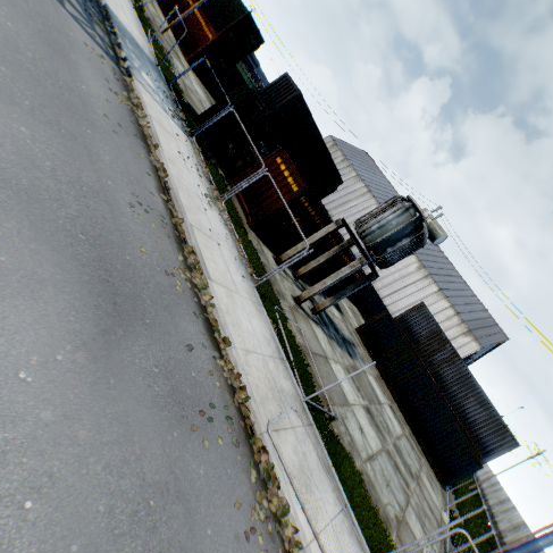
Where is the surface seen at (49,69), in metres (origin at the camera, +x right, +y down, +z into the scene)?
(-4.80, -4.43, 8.14)

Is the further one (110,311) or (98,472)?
(110,311)

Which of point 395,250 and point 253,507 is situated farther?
point 395,250

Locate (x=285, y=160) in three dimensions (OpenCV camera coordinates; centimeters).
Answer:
(47, -514, 1597)

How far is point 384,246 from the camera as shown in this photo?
15.6 m

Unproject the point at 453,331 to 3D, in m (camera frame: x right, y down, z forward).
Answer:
(25.71, 7.83, 50.50)

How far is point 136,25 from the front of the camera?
1857 centimetres

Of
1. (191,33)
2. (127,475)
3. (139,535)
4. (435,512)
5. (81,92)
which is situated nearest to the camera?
(139,535)

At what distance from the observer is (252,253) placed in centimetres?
1390

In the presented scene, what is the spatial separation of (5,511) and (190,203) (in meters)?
8.50

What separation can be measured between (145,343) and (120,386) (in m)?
0.99

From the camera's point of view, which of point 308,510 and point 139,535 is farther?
point 308,510

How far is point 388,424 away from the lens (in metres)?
19.2

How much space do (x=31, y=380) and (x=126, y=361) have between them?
54.4 inches

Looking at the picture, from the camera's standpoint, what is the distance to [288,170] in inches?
619

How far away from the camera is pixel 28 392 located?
389cm

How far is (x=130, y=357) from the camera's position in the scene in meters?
5.40

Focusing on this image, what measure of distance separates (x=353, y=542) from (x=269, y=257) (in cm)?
1070

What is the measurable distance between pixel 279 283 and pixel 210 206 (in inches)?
178

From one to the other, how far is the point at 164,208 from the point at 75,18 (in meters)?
7.30

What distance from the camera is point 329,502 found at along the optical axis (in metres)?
7.87

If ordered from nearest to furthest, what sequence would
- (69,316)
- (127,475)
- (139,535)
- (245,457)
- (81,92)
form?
(139,535)
(127,475)
(69,316)
(245,457)
(81,92)

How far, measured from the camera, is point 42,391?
4.02 meters
